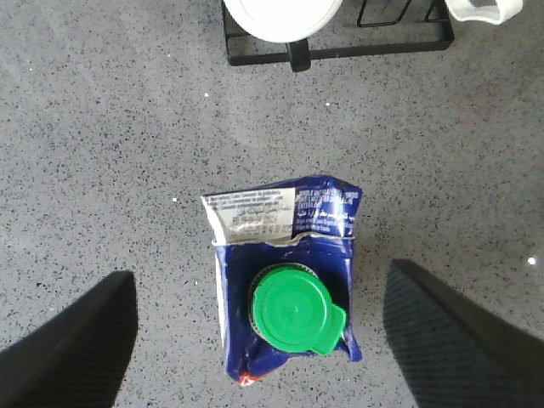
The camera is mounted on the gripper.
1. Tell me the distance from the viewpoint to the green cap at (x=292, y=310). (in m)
0.169 m
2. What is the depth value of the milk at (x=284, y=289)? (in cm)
17.1 cm
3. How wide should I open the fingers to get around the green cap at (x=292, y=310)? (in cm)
3.9 cm
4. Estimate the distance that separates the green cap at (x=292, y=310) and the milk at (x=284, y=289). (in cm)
0.9 cm
